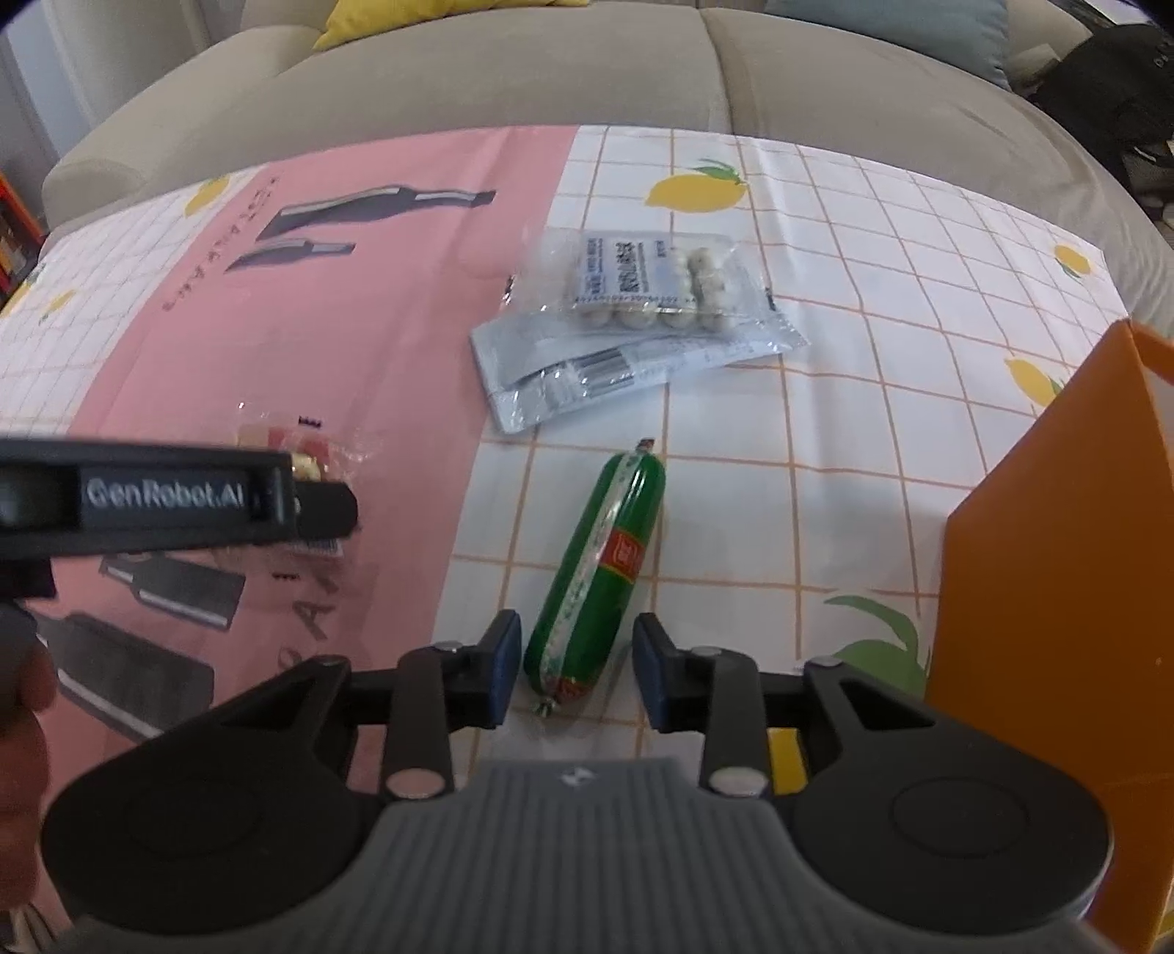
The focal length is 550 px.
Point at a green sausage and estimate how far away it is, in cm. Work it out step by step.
Pixel: (577, 627)
Endpoints: (561, 562), (632, 591)
Apparent size = √((632 - 561)² + (591 - 562)²) = 77 px
Actual size ≈ 2.1 cm
Depth = focal length × actual size / apparent size = 550 × 2.1 / 77 = 15.0 cm
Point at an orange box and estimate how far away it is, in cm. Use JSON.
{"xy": [1025, 610], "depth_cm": 11.0}
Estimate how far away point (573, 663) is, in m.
0.138
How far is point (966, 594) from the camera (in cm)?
14.9
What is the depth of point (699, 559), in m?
0.183
